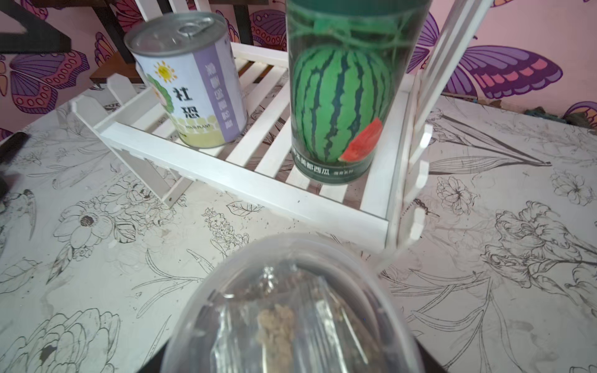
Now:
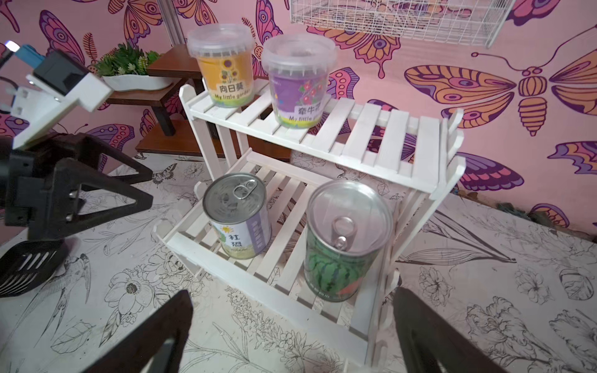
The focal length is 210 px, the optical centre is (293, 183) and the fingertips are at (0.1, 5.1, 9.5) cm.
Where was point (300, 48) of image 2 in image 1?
out of view
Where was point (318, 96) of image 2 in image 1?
out of view
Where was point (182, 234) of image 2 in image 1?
[125, 125]
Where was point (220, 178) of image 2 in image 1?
[157, 21]
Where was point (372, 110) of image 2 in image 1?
out of view
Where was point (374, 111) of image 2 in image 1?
out of view
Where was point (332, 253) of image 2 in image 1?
[333, 14]
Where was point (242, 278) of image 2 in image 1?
[205, 163]
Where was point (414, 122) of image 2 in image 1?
out of view
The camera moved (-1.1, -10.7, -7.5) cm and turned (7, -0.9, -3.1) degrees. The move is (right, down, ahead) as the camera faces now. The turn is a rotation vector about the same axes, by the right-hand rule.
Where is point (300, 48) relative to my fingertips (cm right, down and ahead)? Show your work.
Same point in image 1: out of view, so can't triangulate
Depth ≈ 19.7 cm
Right of the camera ≈ 0.7 cm
Down from the camera ≈ -11.7 cm
Offset = (right, down, depth) − fingertips = (0.7, -11.7, 19.7) − (0.1, 5.1, 9.5) = (0.6, -16.8, 10.2) cm
Between the fingers? no
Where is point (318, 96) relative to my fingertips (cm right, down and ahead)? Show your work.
Same point in image 1: out of view, so can't triangulate
Depth ≈ 19.9 cm
Right of the camera ≈ 2.4 cm
Down from the camera ≈ -7.7 cm
Offset = (right, down, depth) − fingertips = (2.4, -7.7, 19.9) − (0.1, 5.1, 9.5) = (2.3, -12.8, 10.4) cm
Between the fingers? no
